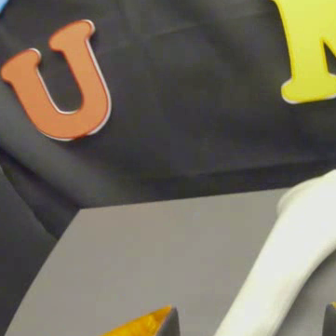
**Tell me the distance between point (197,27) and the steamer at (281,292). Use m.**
0.552 m

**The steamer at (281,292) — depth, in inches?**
5.7 in

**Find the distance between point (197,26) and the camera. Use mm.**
527 mm

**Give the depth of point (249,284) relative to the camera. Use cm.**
15.4 cm

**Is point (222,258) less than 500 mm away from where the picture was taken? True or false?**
true

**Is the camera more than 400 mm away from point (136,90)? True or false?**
true

